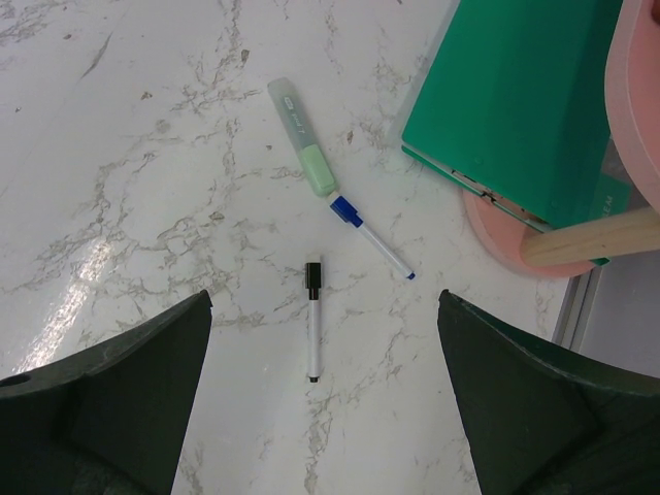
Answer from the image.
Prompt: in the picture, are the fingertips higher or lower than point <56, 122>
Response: Lower.

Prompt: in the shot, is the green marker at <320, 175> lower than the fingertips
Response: No.

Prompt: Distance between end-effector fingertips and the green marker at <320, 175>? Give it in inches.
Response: 9.5 in.

